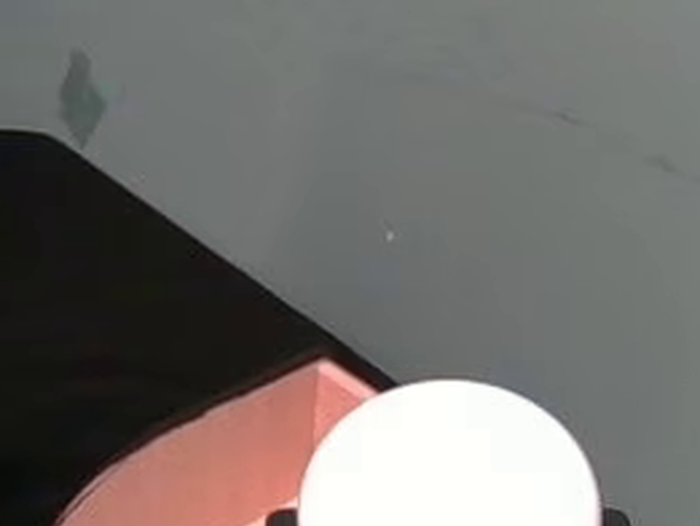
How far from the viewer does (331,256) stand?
61.2 centimetres

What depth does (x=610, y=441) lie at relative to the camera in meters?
0.486

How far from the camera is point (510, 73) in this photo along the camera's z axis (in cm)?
46.8

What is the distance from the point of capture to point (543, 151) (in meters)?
0.467

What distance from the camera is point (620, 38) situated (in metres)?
0.418

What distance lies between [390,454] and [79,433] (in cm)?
42.9

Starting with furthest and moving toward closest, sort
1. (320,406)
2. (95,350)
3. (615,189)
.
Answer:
(95,350) → (615,189) → (320,406)

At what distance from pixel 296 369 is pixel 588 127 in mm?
176

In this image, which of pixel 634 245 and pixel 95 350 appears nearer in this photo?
pixel 634 245

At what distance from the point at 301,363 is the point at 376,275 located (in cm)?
23.2

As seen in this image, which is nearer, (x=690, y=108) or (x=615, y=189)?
(x=690, y=108)

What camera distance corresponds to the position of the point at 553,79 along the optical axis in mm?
451

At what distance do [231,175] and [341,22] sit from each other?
15.7cm

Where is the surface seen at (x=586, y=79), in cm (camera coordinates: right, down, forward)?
(9.9, -7.7, 43.7)

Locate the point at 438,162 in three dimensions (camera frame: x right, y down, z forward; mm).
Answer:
(44, -50, 522)

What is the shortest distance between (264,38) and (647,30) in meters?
0.259

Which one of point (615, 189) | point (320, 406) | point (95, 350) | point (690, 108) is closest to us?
point (320, 406)

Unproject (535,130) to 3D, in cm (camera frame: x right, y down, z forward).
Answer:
(8.3, -6.0, 46.7)

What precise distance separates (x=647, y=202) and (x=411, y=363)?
0.193 m

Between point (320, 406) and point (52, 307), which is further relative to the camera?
point (52, 307)

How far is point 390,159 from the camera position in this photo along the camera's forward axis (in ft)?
1.799

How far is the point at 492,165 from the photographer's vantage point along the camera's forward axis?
0.493 m

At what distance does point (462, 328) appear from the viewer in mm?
543
